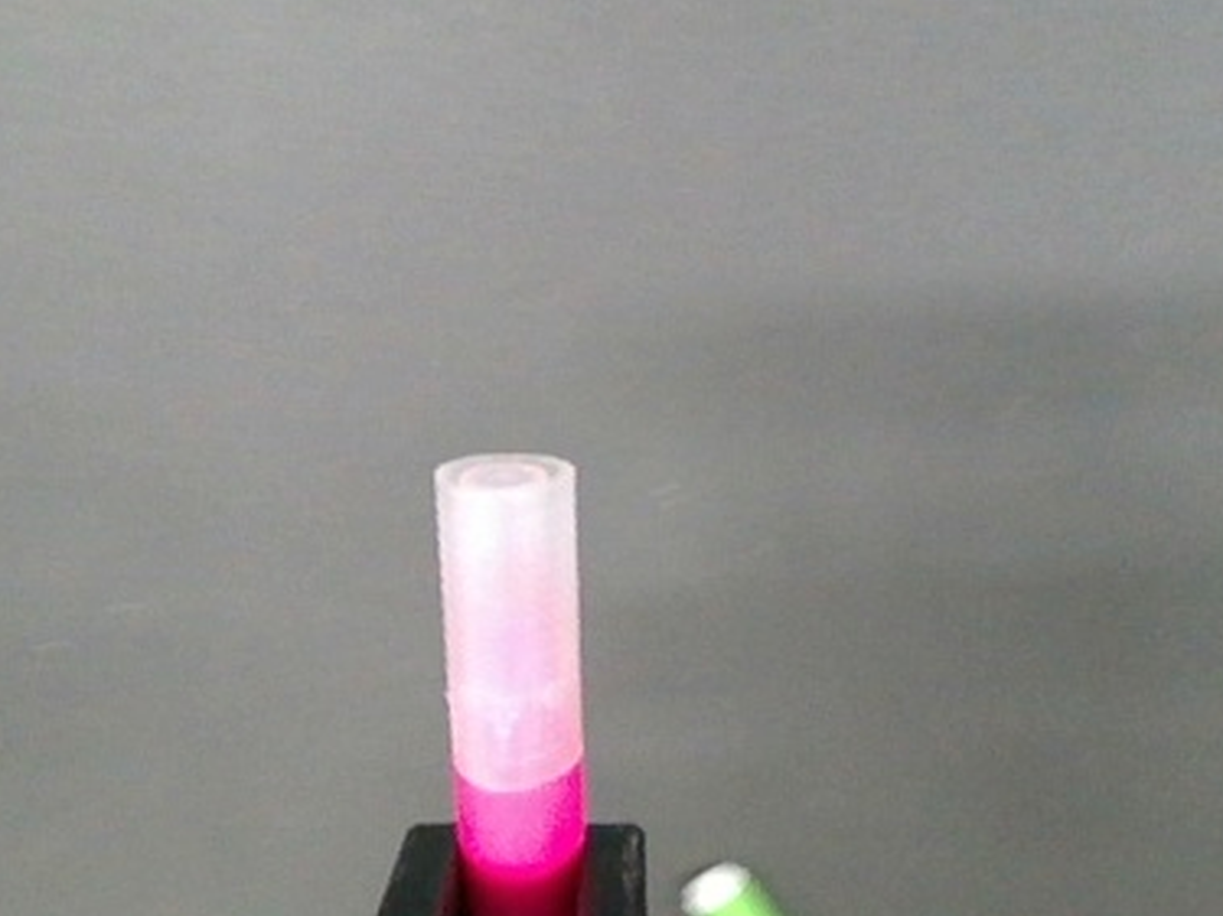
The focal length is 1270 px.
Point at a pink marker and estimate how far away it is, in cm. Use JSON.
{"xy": [507, 510], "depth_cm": 13.4}
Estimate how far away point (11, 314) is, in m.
0.34
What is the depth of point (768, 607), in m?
0.36
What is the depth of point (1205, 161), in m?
0.32
